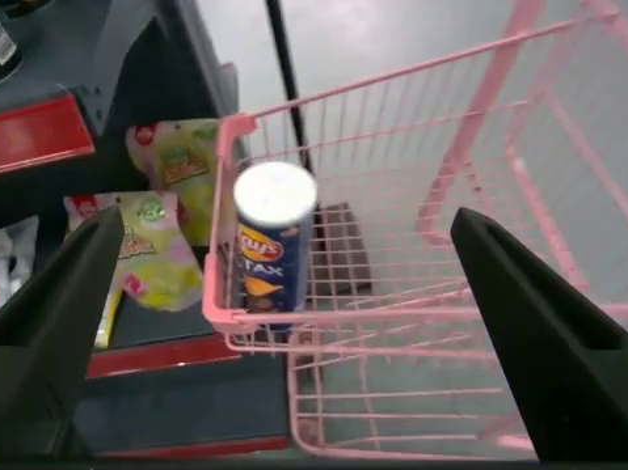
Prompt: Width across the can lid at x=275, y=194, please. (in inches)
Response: 2.7 in

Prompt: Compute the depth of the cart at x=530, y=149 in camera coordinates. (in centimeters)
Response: 141.2 cm

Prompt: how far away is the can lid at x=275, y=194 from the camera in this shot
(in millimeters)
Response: 363 mm

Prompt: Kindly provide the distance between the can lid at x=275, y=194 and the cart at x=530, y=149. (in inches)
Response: 54.5 in

